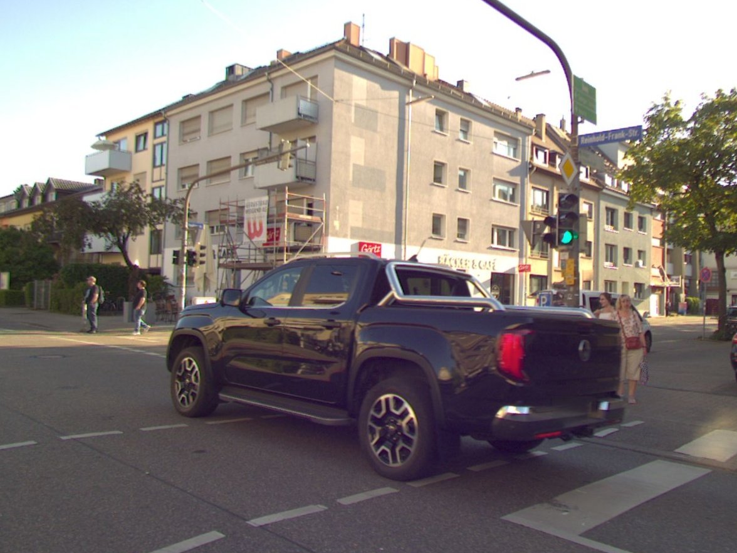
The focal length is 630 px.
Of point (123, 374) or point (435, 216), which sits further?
point (435, 216)

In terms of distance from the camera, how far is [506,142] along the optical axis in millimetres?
38755

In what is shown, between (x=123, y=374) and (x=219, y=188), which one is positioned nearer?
(x=123, y=374)

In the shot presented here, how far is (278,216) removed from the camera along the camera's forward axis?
27231 mm

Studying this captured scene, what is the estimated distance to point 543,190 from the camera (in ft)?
137

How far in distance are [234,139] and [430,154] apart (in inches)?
419

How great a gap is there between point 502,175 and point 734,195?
682 inches

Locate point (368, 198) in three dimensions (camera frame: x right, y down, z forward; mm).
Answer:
(29, -3647, 30209)

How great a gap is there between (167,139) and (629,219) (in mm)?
36539

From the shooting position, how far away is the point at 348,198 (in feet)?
96.3

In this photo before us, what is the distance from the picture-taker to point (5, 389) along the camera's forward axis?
8.58 m

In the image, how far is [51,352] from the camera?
1361 centimetres

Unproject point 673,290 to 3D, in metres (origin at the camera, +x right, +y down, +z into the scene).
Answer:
(33.70, 1.49, 66.42)

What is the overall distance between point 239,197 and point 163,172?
9618 millimetres

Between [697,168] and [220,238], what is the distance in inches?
955

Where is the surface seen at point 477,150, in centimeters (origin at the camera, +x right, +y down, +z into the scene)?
(646, -719, 3630)

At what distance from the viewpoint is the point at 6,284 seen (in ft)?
133

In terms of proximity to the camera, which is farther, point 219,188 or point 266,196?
point 219,188

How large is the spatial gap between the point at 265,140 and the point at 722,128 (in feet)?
71.7

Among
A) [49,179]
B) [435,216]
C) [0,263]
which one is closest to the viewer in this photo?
[435,216]

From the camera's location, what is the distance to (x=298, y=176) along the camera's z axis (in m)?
28.7

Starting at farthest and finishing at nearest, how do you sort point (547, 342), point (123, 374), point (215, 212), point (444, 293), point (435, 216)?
point (215, 212)
point (435, 216)
point (123, 374)
point (444, 293)
point (547, 342)

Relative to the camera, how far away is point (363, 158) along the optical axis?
98.6 feet
